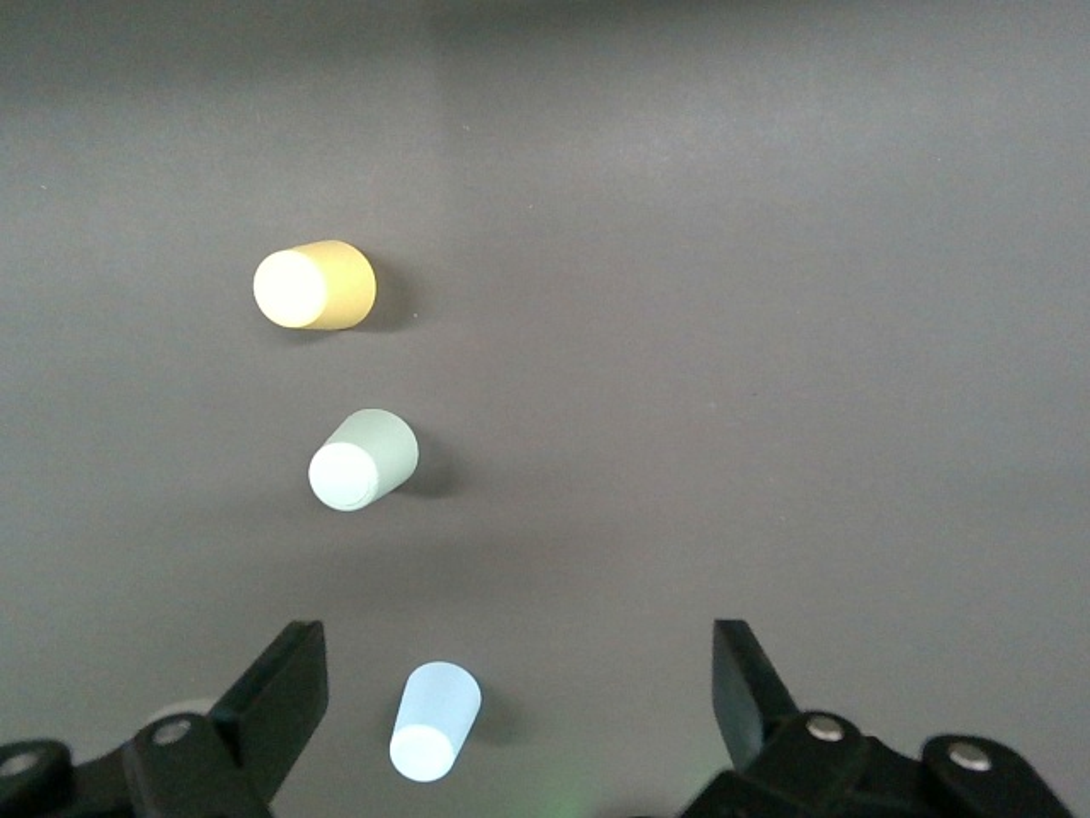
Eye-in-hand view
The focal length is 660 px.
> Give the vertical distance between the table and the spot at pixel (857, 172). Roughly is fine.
Its height is 0cm.
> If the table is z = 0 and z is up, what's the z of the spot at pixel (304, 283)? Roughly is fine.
It's 8cm up.
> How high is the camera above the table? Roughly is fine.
The camera is at 56cm.
